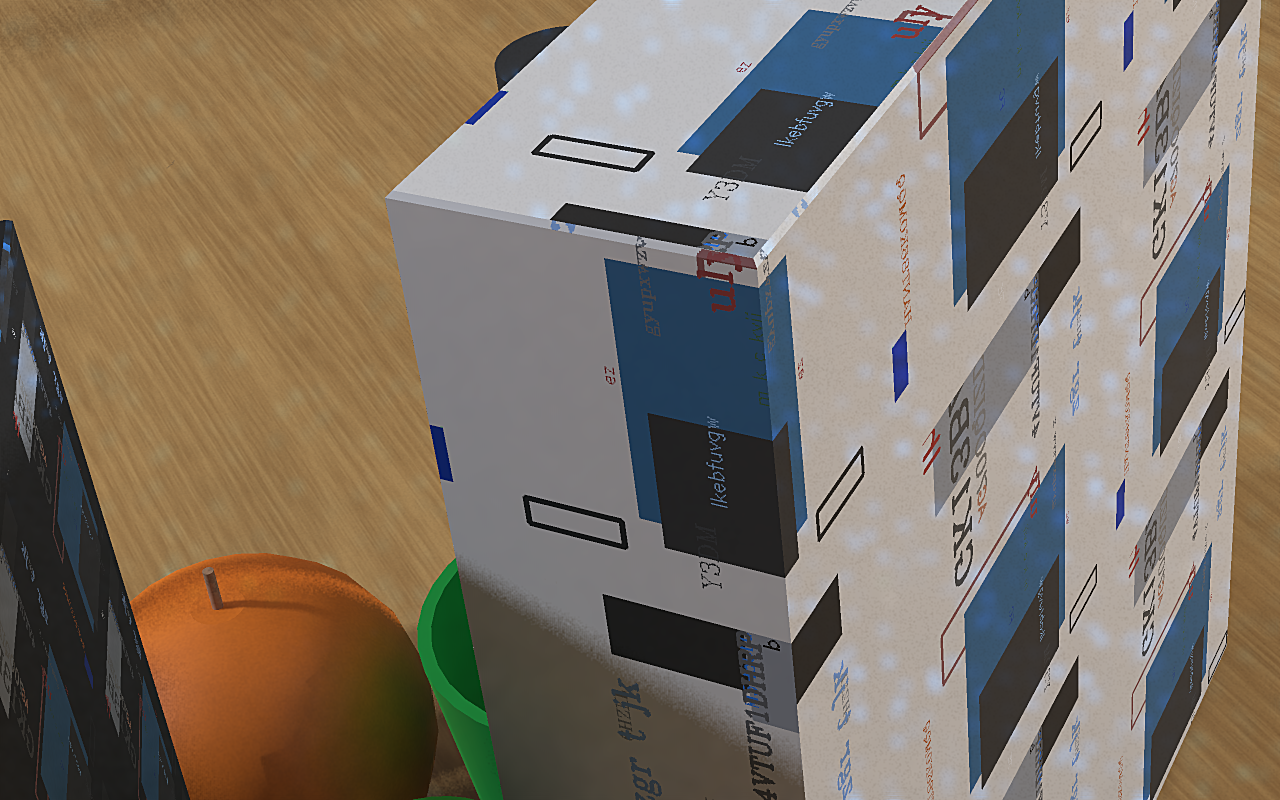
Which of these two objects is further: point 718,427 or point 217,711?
point 217,711

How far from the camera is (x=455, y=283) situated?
0.994ft

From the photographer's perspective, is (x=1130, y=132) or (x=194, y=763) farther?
(x=194, y=763)

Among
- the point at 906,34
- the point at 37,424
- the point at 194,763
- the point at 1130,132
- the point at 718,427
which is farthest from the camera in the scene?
the point at 194,763

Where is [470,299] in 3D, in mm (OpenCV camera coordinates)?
(-22, -13, 303)

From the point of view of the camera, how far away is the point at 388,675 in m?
0.517

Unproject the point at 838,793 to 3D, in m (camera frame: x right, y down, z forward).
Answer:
(0.029, 0.057, 0.341)

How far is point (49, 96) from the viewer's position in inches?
35.24

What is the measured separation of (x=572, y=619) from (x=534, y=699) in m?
0.021

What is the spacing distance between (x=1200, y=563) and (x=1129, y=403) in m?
0.100

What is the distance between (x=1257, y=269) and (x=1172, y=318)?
0.264 m

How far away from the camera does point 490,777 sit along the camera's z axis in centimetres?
48.7

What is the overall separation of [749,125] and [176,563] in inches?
15.23

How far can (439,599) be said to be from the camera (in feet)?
1.652

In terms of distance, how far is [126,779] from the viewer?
37.9 cm

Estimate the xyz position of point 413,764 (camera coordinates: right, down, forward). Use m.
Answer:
(-0.050, 0.081, 0.521)

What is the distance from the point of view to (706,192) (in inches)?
11.46

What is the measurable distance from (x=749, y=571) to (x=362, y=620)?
0.750 feet

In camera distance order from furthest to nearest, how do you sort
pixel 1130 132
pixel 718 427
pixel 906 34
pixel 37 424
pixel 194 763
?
1. pixel 194 763
2. pixel 1130 132
3. pixel 37 424
4. pixel 906 34
5. pixel 718 427

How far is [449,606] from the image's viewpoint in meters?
0.508

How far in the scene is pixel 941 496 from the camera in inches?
14.04

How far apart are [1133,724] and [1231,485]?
73mm

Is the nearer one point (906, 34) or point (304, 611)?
point (906, 34)
